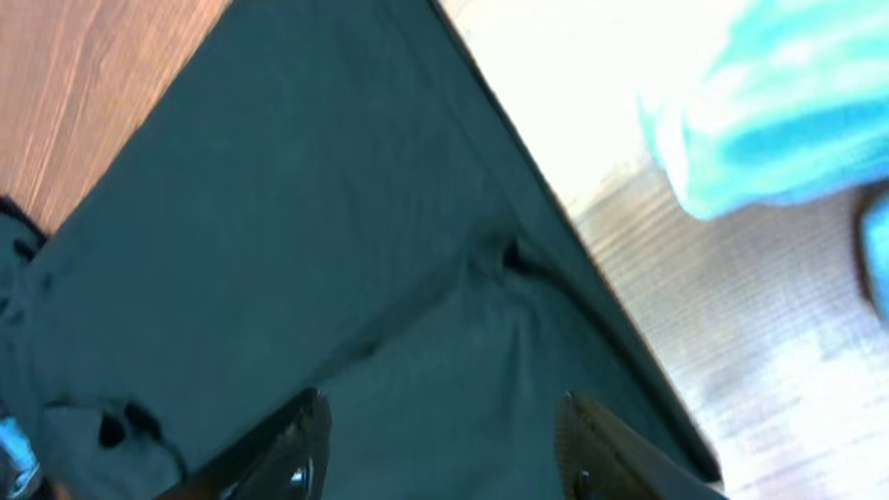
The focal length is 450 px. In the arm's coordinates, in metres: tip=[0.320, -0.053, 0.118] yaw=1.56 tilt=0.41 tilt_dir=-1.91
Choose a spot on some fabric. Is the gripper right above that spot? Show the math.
Fabric: pixel (316, 240)
Going straight down, the gripper lands at: (547, 249)
Gap right in the image: about -0.134 m
Gap up in the image: about -0.012 m
Image right, in the arm's axes = (cos(yaw), sin(yaw)) = (cos(1.56), sin(1.56)) = (0.011, 1.000)
Image up, in the arm's axes = (-sin(yaw), cos(yaw)) = (-1.000, 0.011)
Move = gap right * image right + gap up * image up = -0.134 * (0.011, 1.000) + (-0.012) * (-1.000, 0.011) = (0.011, -0.134) m
New position = tip + move = (0.320, -0.053) + (0.011, -0.134) = (0.331, -0.187) m
Distance to move = sqrt(0.011^2 + (-0.134)^2) = 0.134 m
Lined up (within 0.02 m)? 0.134 >= 0.02, so no
